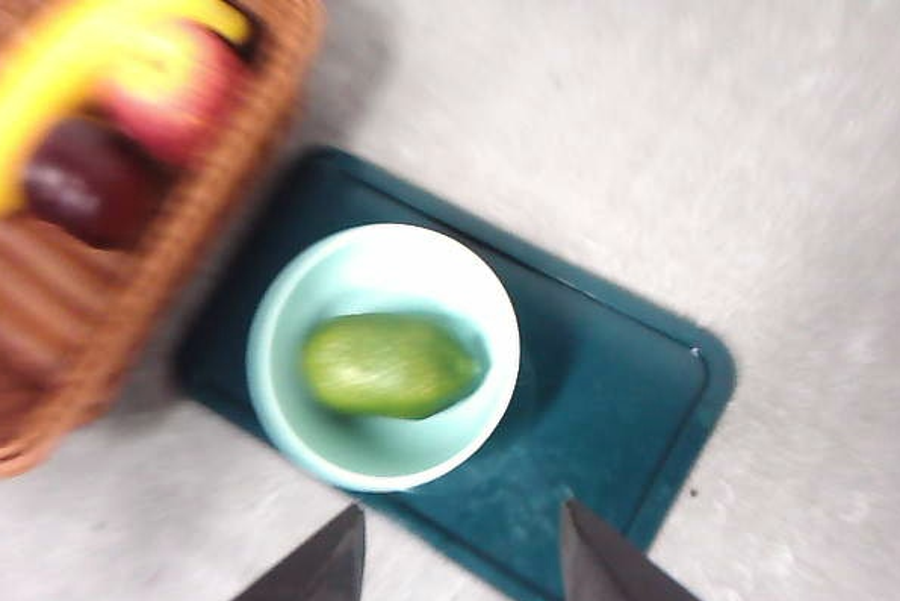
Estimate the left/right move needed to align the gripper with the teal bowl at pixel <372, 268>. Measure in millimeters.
Left 43 millimeters.
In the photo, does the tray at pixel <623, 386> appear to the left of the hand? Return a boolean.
False
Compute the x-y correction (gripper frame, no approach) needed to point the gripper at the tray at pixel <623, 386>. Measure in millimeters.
Right 82 millimeters / down 64 millimeters.
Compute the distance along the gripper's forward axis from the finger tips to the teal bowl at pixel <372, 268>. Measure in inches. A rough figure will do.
Approximately 9 inches.
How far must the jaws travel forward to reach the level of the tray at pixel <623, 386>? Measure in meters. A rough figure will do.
Approximately 0.21 meters.
